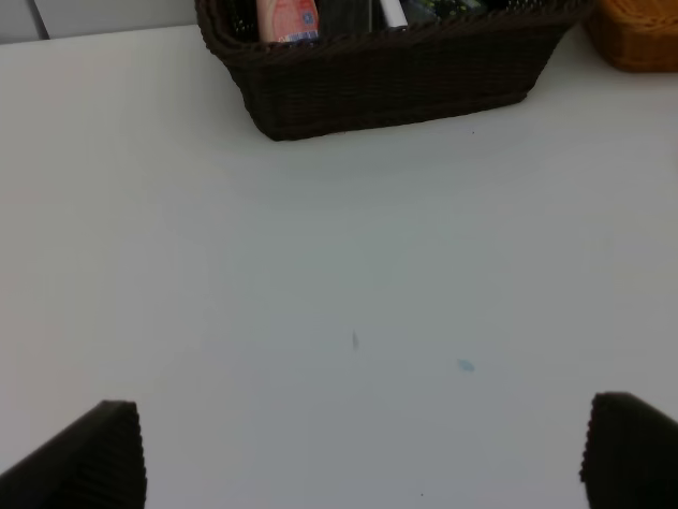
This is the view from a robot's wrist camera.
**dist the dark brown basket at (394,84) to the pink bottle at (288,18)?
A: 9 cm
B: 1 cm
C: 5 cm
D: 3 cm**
A: 9 cm

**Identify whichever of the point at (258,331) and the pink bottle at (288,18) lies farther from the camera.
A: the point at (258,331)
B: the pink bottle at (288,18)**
B: the pink bottle at (288,18)

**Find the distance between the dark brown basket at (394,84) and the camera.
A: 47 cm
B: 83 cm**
A: 47 cm

